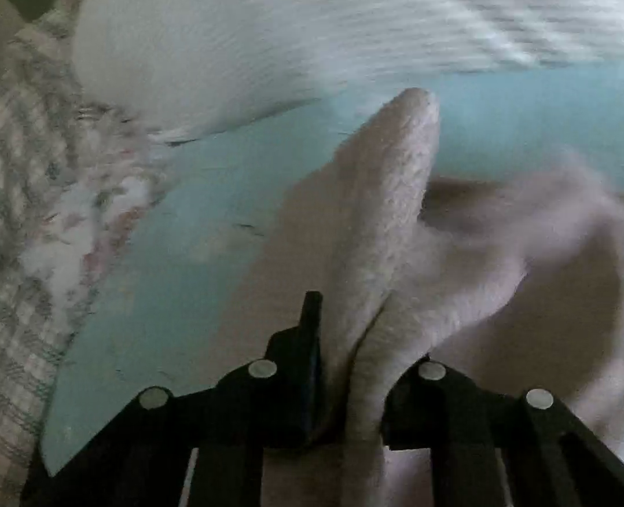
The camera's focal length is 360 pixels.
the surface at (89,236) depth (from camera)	57.3 cm.
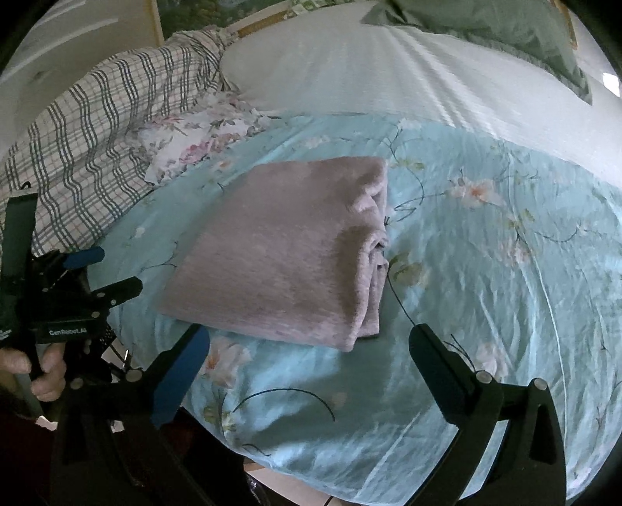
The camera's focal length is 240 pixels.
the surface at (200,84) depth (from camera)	62.7 cm.
